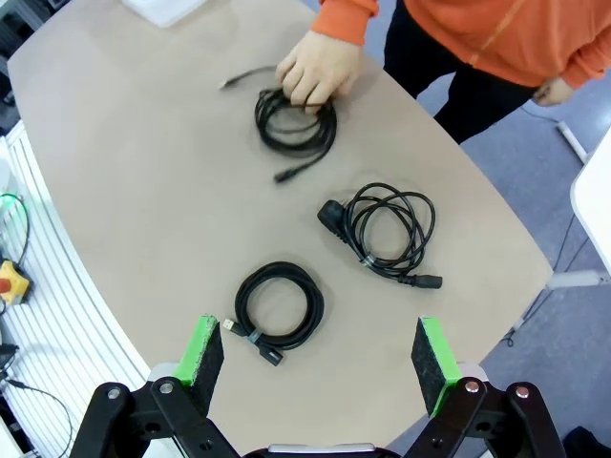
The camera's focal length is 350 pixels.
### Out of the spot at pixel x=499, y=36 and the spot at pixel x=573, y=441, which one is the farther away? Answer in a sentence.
My answer is the spot at pixel x=573, y=441.

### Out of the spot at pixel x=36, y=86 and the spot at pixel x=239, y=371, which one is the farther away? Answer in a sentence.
My answer is the spot at pixel x=36, y=86.

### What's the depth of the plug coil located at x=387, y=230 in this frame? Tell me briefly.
About 49.8 centimeters from the camera.

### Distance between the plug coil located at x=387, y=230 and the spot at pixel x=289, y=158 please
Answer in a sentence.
It comes to 18.0 centimeters.

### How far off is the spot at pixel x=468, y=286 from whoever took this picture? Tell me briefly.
Looks like 48.4 centimeters.

